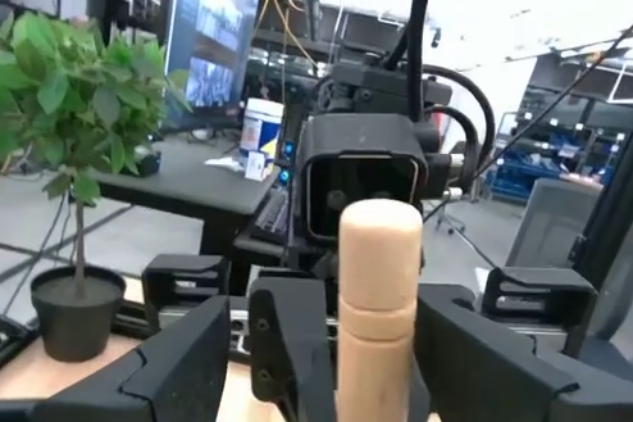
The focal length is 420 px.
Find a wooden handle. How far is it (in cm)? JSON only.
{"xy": [381, 222], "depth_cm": 8.0}
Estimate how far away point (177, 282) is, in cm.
18.7
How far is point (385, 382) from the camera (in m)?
0.09
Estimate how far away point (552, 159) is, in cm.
495.2
